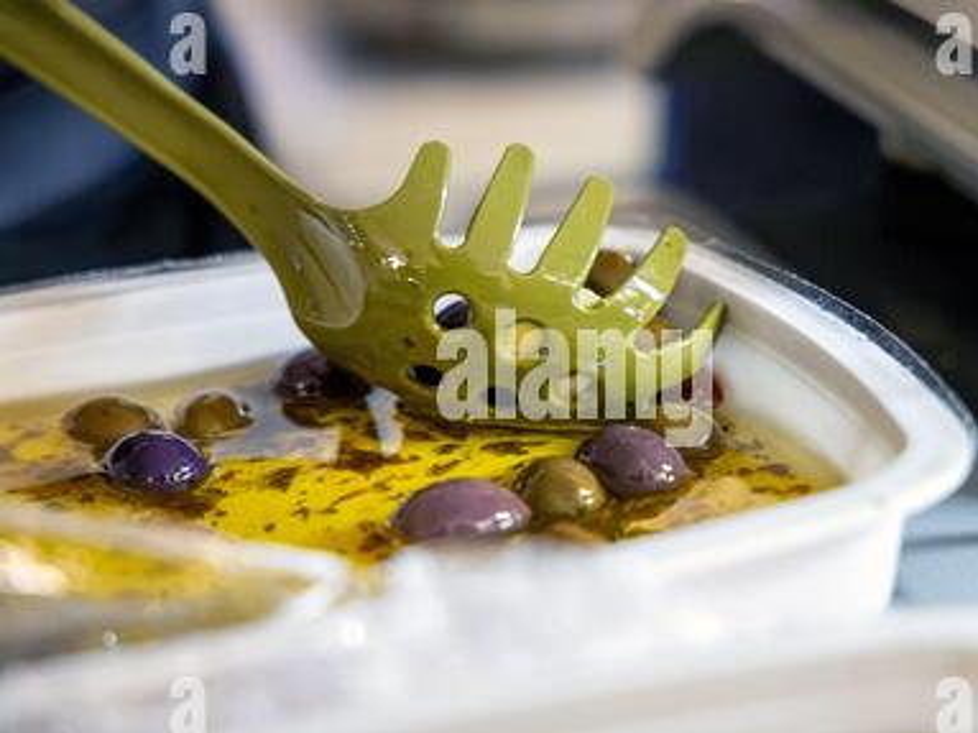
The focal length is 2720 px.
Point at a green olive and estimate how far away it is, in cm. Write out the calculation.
Location: (108, 422)
Opposite edges: (65, 425), (159, 417)
Span in the image = sqrt((159 - 65)^2 + (425 - 417)^2) = 94 px
True span ≈ 2.0 cm
Depth = focal length * true span / span in the image = 2720 * 2.0 / 94 = 57.9 cm
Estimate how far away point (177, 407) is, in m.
0.577
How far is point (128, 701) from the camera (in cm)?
44.5
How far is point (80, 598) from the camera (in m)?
0.470
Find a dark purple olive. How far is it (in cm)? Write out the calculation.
Location: (460, 512)
Opposite edges: (394, 519), (529, 509)
Span in the image = sqrt((529 - 394)^2 + (519 - 509)^2) = 135 px
True span ≈ 2.6 cm
Depth = focal length * true span / span in the image = 2720 * 2.6 / 135 = 52.4 cm
